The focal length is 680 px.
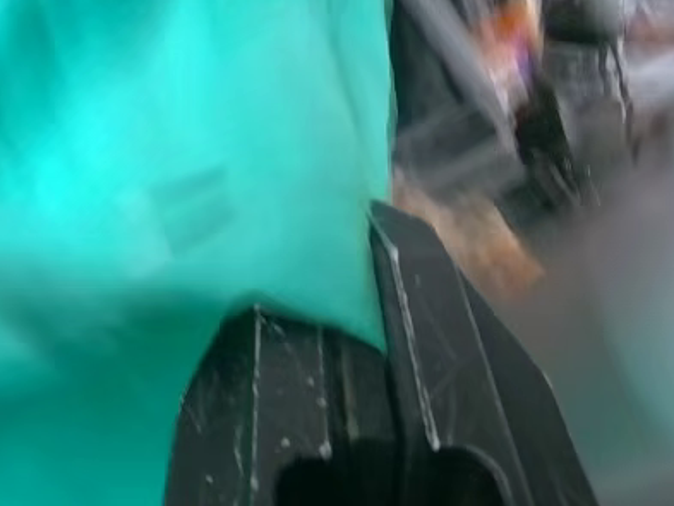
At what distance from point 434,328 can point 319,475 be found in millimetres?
18

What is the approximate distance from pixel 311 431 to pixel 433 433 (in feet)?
0.035

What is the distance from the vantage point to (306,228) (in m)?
0.073

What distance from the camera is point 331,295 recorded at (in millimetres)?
71

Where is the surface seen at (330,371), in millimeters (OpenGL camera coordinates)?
(-1, -11, -66)

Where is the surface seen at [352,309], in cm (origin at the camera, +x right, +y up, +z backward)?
(0.1, -0.6, -7.0)

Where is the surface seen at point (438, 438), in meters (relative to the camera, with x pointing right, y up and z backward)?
(0.009, -0.016, -0.061)

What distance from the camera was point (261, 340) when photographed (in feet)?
0.221

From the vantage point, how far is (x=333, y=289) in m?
0.071

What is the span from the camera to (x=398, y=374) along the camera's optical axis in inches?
2.56

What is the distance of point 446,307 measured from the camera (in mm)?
69

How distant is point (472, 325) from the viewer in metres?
0.068

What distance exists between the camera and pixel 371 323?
0.070 meters

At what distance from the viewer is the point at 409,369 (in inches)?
2.56
